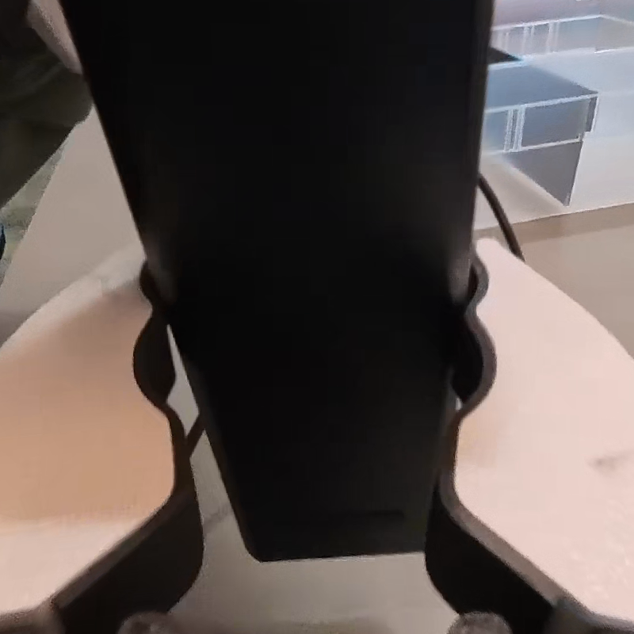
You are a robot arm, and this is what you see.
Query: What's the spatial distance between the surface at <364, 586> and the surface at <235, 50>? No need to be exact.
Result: 7 inches.
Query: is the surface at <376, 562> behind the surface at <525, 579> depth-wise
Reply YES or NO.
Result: YES.
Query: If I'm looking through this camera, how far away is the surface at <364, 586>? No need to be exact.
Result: 8 inches.
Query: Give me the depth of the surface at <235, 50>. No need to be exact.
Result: 3 inches.
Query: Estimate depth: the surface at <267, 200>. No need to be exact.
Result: 3 inches.
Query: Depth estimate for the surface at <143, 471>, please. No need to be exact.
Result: 3 inches.
